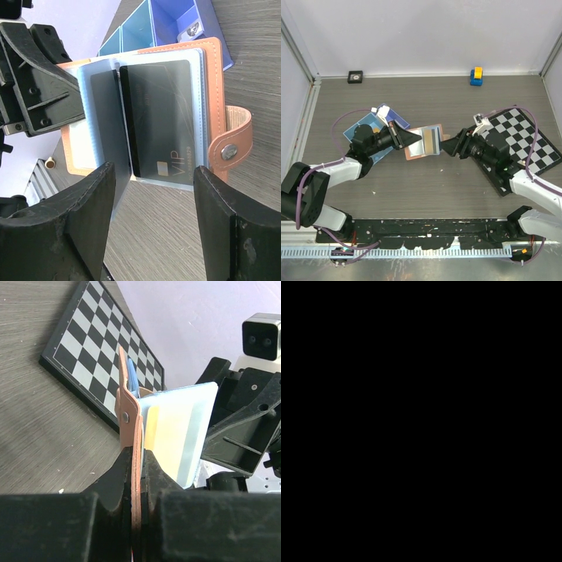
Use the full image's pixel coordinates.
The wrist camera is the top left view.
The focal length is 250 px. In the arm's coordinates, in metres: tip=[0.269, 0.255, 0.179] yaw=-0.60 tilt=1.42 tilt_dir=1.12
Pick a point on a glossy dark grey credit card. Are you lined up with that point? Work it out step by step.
Glossy dark grey credit card: at (161, 117)
Going straight down, the gripper lands at: (184, 181)
Error right in the image: about 0.002 m
Error up in the image: about 0.038 m
Image right, in the arm's axes = (cos(yaw), sin(yaw)) = (cos(-0.60), sin(-0.60)) = (0.825, -0.565)
Image up, in the arm's axes = (-sin(yaw), cos(yaw)) = (0.565, 0.825)
Move = error right * image right + error up * image up = 0.002 * (0.825, -0.565) + 0.038 * (0.565, 0.825) = (0.023, 0.030) m
New position = tip + move = (0.269, 0.255) + (0.023, 0.030) = (0.292, 0.285) m
Length of the move = sqrt(0.023^2 + 0.030^2) = 0.038 m
Lined up (within 0.02 m)? 0.038 >= 0.02, so no
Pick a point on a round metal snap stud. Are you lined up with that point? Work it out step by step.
Round metal snap stud: at (228, 152)
Going straight down, the gripper lands at: (184, 181)
Error right in the image: about 0.039 m
Error up in the image: about 0.005 m
Image right, in the arm's axes = (cos(yaw), sin(yaw)) = (cos(-0.60), sin(-0.60)) = (0.825, -0.565)
Image up, in the arm's axes = (-sin(yaw), cos(yaw)) = (0.565, 0.825)
Move = error right * image right + error up * image up = 0.039 * (0.825, -0.565) + 0.005 * (0.565, 0.825) = (0.035, -0.018) m
New position = tip + move = (0.269, 0.255) + (0.035, -0.018) = (0.304, 0.237) m
Length of the move = sqrt(0.035^2 + (-0.018)^2) = 0.039 m
Lined up (within 0.02 m)? 0.039 >= 0.02, so no
